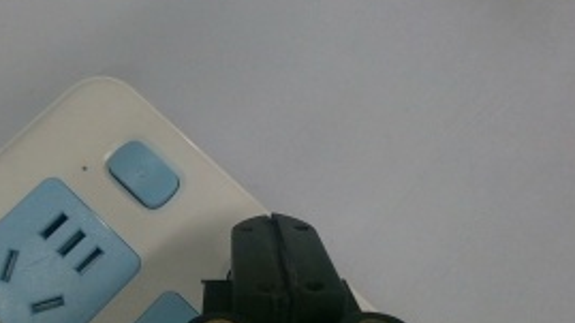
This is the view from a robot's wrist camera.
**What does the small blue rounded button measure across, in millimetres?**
12mm

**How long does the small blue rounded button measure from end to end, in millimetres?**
20mm

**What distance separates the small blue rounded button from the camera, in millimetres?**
119mm

